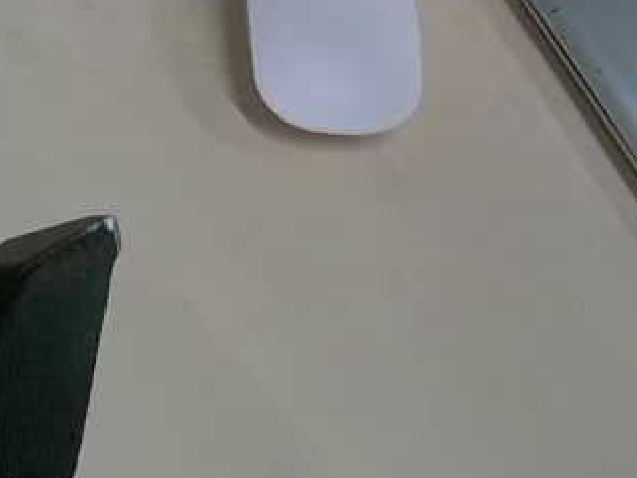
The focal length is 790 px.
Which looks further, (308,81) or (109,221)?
(308,81)

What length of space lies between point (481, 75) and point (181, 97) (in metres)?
0.10

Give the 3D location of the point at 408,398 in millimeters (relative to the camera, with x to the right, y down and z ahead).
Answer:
(21, 36, 185)

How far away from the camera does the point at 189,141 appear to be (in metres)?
0.21

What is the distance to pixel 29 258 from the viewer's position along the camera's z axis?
0.251 ft

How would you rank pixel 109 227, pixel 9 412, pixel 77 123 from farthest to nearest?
pixel 77 123, pixel 109 227, pixel 9 412

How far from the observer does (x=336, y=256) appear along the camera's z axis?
0.664 feet

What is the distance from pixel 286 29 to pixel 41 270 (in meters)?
0.17

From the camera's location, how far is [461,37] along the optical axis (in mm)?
255

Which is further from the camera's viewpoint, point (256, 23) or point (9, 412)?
point (256, 23)

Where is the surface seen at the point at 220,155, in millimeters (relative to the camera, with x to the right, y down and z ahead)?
(-26, -22, 210)

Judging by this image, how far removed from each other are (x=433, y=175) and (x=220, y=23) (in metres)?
0.08

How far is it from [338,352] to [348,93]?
76mm

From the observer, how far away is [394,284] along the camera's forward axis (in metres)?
0.20

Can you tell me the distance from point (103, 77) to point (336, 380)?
0.341ft

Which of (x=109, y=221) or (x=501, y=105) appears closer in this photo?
(x=109, y=221)

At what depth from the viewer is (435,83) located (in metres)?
0.24

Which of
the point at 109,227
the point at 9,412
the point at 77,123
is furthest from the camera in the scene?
the point at 77,123

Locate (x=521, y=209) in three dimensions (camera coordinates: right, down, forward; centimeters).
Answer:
(5.7, -0.8, 22.1)

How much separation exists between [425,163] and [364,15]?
0.05 m

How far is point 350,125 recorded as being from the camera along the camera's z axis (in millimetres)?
217

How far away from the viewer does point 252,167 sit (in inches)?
8.29

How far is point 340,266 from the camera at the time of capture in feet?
0.66
